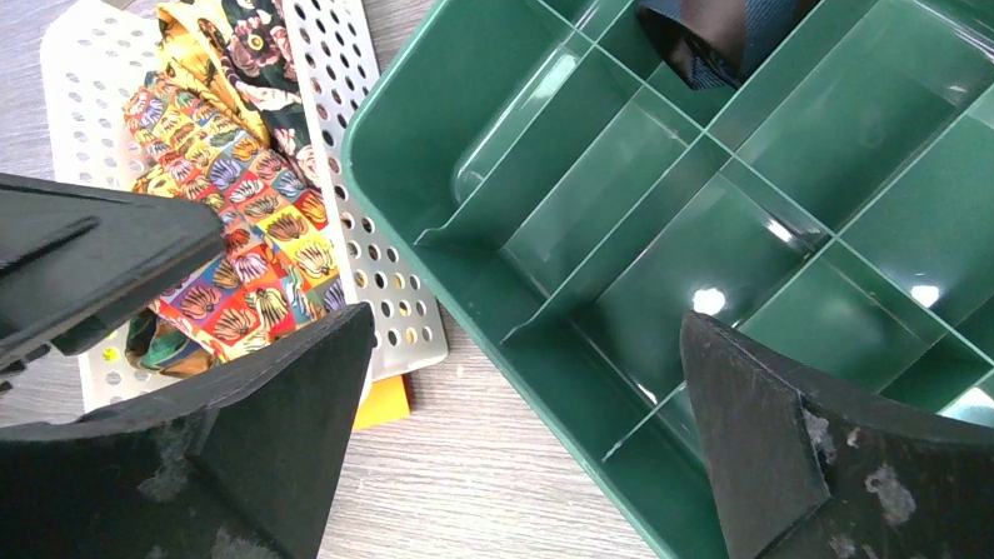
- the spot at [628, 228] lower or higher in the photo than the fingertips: higher
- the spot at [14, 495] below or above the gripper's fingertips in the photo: below
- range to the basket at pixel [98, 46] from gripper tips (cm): 38
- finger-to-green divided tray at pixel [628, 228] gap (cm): 9
